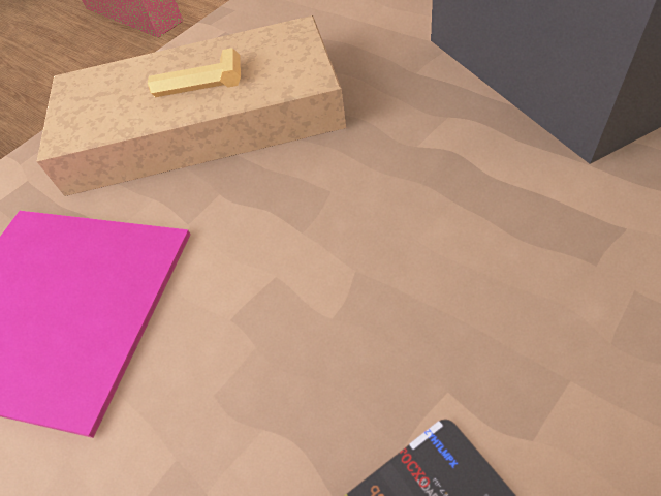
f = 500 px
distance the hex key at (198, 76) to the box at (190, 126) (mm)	23
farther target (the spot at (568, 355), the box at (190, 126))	box at (190, 126)
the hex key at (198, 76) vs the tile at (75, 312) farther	hex key
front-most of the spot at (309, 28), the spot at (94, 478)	spot at (94, 478)
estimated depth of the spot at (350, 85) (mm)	241
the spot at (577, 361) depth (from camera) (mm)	150
